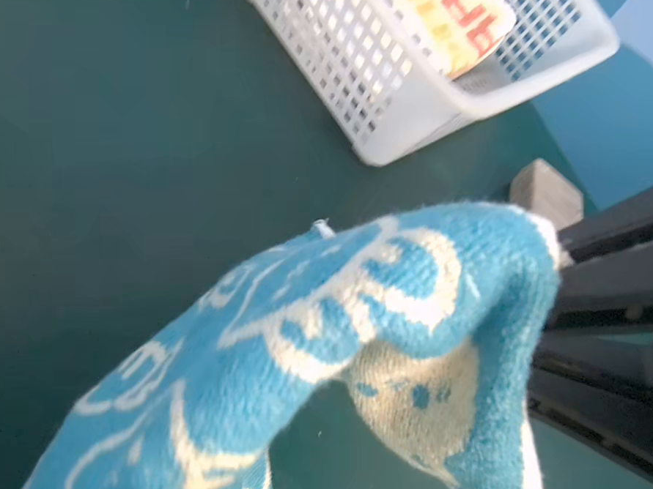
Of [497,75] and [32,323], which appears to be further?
[497,75]

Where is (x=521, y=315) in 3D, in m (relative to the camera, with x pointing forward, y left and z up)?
(0.076, -0.030, -0.011)

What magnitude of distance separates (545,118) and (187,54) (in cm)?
48.7

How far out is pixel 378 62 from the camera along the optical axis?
0.347m

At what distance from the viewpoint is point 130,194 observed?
11.31 inches

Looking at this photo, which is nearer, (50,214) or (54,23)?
(50,214)

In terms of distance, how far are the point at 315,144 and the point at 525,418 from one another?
1.051ft

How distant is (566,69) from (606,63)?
0.791 ft

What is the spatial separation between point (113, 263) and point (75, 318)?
35 mm

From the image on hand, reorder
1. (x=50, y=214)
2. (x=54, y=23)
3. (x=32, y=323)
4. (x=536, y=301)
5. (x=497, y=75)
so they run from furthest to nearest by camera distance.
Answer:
1. (x=497, y=75)
2. (x=54, y=23)
3. (x=50, y=214)
4. (x=32, y=323)
5. (x=536, y=301)

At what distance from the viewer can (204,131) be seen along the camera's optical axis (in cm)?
33.8

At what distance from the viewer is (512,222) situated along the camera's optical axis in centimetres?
7.7

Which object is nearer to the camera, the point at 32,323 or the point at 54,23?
the point at 32,323

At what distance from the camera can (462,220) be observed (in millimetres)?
79

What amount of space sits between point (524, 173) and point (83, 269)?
0.405 m

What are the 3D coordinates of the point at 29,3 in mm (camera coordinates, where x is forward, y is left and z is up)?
(318, 175, 128)

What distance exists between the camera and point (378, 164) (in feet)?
1.330

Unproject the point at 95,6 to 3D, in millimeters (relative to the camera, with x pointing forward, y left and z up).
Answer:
(342, 147, 136)

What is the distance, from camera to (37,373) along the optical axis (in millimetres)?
217

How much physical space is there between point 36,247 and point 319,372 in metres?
0.219

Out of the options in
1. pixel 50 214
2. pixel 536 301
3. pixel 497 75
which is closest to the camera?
pixel 536 301

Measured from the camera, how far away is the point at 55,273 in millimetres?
244

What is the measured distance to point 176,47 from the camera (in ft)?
1.188
